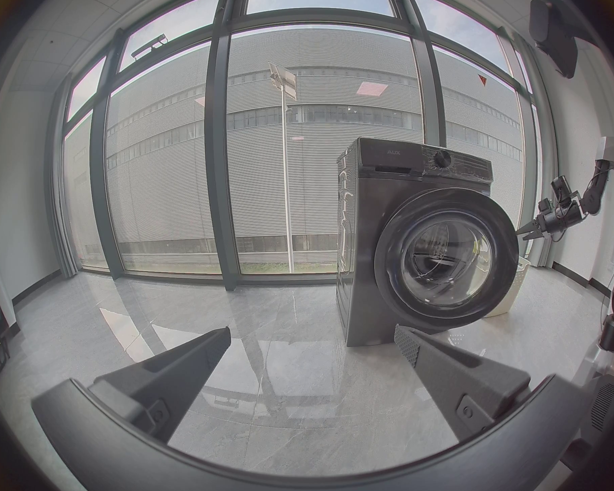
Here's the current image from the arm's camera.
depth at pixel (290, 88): 35 inches
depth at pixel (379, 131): 38 inches
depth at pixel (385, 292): 23 inches
